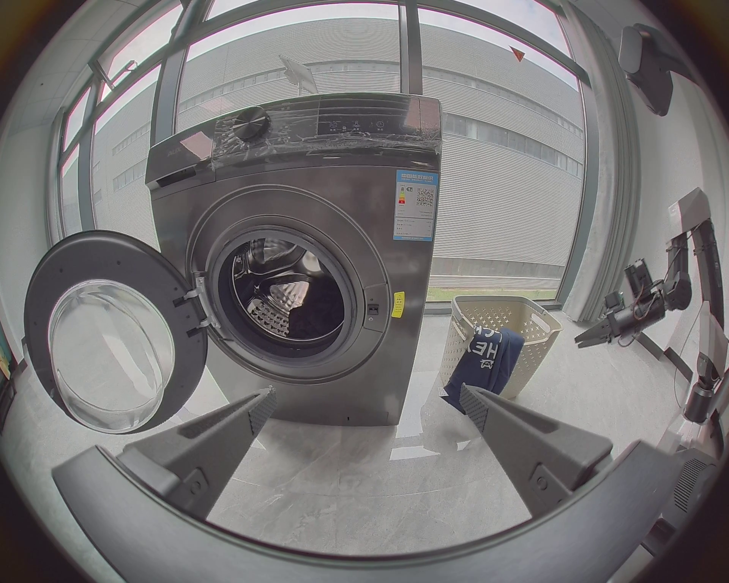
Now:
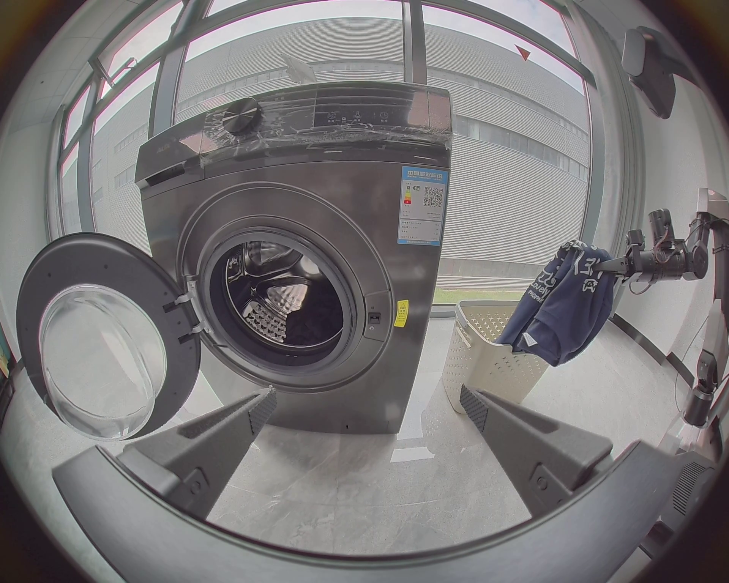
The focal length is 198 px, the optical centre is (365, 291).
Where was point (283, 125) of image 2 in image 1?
[289, 133]
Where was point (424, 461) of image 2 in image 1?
[423, 454]
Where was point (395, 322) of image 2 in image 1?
[393, 313]
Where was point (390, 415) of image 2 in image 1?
[390, 406]
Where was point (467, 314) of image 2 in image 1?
[463, 309]
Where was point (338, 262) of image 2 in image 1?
[339, 257]
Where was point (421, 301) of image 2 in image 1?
[416, 295]
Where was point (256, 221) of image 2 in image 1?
[263, 220]
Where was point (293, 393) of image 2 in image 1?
[296, 384]
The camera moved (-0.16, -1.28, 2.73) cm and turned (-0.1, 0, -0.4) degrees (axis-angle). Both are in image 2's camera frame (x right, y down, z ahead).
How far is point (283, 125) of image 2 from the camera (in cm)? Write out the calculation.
In image 1: (289, 133)
Lens distortion: too large to triangulate
Depth ≈ 20.5 cm
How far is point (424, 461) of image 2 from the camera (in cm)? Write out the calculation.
In image 1: (423, 454)
Lens distortion: too large to triangulate
Depth ≈ 46.6 cm
